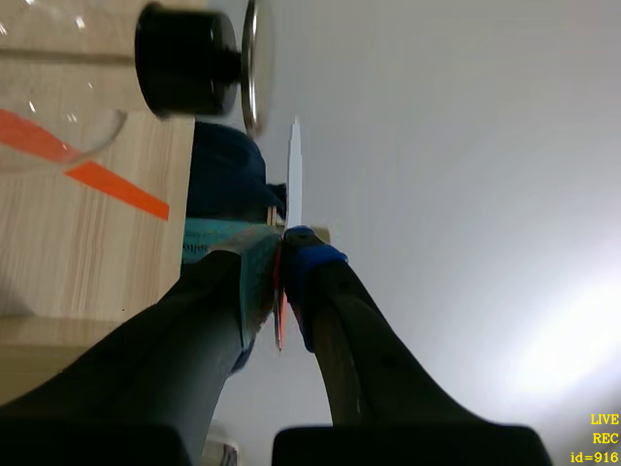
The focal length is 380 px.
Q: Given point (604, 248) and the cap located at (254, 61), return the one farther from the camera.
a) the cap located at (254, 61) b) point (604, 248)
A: b
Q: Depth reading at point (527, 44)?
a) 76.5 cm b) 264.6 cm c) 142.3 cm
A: a
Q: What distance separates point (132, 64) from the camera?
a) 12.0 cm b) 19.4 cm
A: a
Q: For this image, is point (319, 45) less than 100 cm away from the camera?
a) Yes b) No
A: a
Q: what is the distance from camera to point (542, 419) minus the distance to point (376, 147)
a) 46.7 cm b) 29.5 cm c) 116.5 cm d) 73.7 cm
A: d
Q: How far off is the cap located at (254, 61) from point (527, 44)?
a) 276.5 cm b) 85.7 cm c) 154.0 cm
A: b
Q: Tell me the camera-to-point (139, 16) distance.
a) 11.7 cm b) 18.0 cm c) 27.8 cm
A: a
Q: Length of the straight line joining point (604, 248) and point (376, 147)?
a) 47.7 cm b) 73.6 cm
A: b
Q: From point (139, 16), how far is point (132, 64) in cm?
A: 1.5 cm
